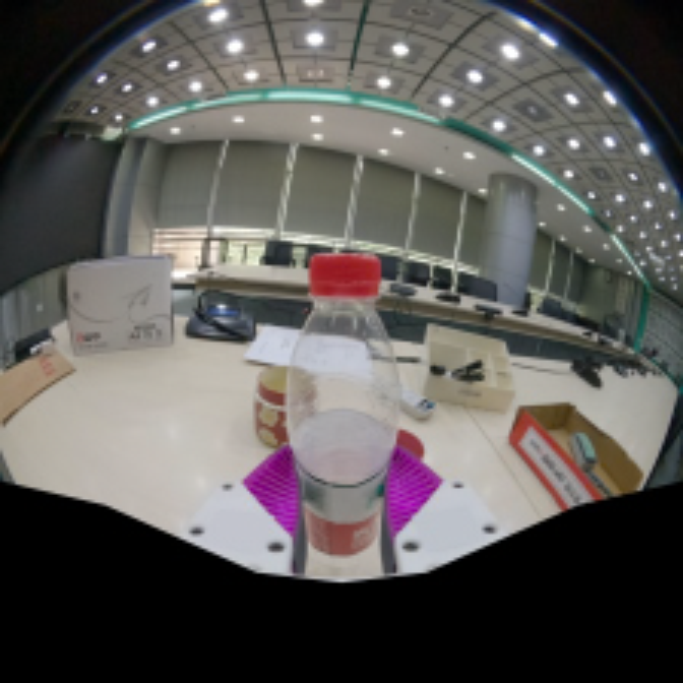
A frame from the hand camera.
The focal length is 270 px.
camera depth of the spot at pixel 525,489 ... 0.3 m.
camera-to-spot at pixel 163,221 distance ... 3.9 m.
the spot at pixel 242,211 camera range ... 4.3 m.
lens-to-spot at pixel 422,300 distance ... 1.8 m.
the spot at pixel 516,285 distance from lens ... 3.7 m.
